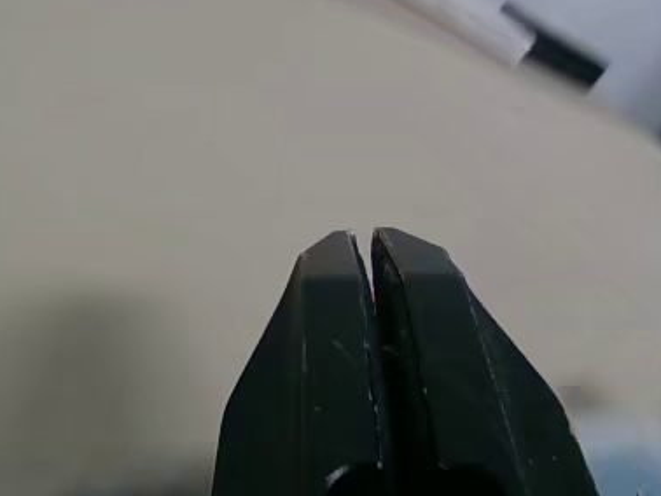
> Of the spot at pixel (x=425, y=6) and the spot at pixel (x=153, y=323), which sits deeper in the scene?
The spot at pixel (x=425, y=6)
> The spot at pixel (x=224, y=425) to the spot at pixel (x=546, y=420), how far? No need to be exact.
31 mm
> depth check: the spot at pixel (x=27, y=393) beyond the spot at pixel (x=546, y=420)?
Yes
